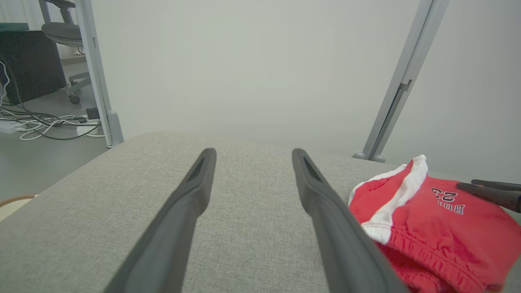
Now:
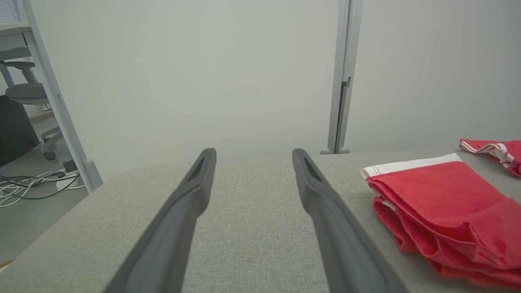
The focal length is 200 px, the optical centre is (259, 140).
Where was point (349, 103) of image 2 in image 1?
[401, 109]
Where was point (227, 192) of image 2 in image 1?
[266, 181]
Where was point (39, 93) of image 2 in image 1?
[74, 35]
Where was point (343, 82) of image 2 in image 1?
[401, 84]
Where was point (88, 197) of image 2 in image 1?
[111, 151]
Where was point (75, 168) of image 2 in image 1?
[97, 117]
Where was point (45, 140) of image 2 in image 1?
[72, 83]
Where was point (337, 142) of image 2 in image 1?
[375, 149]
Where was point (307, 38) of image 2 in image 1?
[375, 25]
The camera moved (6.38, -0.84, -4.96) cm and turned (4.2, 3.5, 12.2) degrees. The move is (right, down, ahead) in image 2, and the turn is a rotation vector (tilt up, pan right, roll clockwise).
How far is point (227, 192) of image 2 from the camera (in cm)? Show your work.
Same point in image 1: (266, 181)
Lens distortion: small
Corrected for the turn = (266, 181) rotated by (-4.2, -3.5, -12.2) degrees = (264, 195)
Parallax in x = 264 - 227 = 37 px
Pixels from centre = 264 - 259 = 5 px
Depth = (focal length * move right - pixels from centre * move ahead) / parallax = (200 * 6.38 - 5 * (-4.96)) / 37 = (1276 - (-24.8)) / 37 = 1300.8 / 37 = 35.2 cm
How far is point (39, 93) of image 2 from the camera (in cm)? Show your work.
Same point in image 1: (74, 35)
Lens distortion: too large to triangulate
Estimated depth ≈ 131.6 cm
